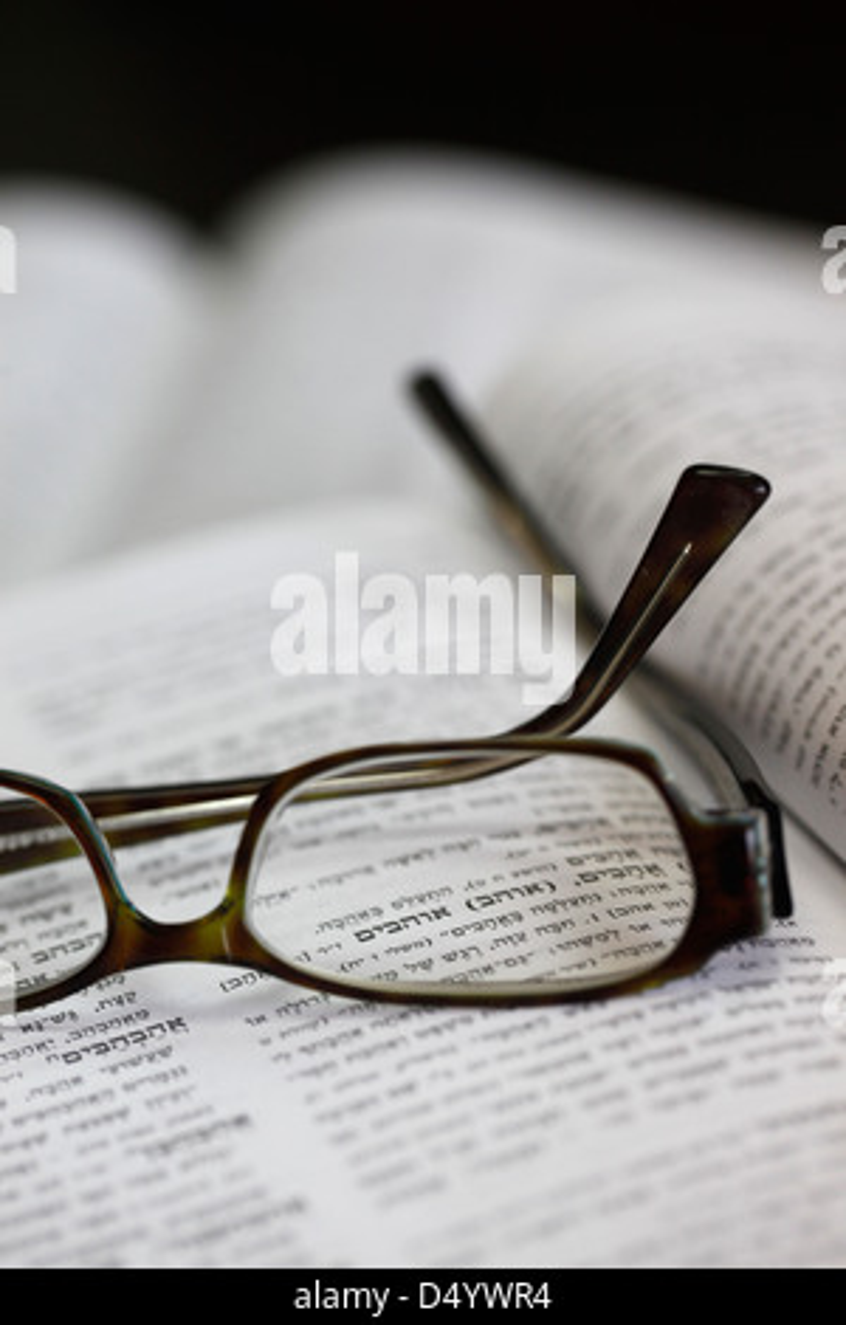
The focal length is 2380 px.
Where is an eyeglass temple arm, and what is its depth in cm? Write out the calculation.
Pixel: (641, 601)
Edge pixels: (427, 370), (788, 911)
Apparent size = sqrt((788 - 427)**2 + (911 - 370)**2) = 650 px
Actual size ~ 8.8 cm
Distance = focal length * actual size / apparent size = 2380 * 8.8 / 650 = 32.2 cm
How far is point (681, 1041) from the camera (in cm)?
28.7
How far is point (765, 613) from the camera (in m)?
0.343
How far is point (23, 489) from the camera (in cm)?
47.9
